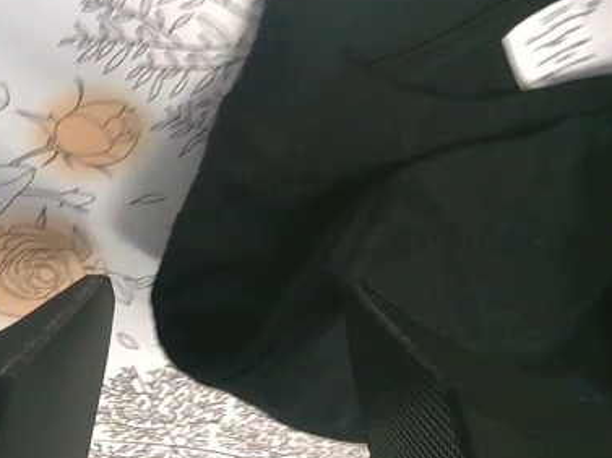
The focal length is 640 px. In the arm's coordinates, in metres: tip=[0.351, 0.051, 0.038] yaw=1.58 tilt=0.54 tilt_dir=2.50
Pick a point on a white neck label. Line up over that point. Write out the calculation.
White neck label: pixel (583, 38)
Spot straight below the gripper: (205, 265)
Offset right in the image: about 0.103 m
Offset up in the image: about 0.051 m
Image right, in the arm's axes = (cos(yaw), sin(yaw)) = (cos(1.58), sin(1.58)) = (-0.009, 1.000)
Image up, in the arm's axes = (-sin(yaw), cos(yaw)) = (-1.000, -0.009)
Move = offset right * image right + offset up * image up = 0.103 * (-0.009, 1.000) + 0.051 * (-1.000, -0.009) = (-0.052, 0.103) m
New position = tip + move = (0.351, 0.051) + (-0.052, 0.103) = (0.299, 0.154) m
Length of the move = sqrt((-0.052)^2 + 0.103^2) = 0.115 m
Lined up to begin with (within 0.02 m)? 0.115 >= 0.02, so no
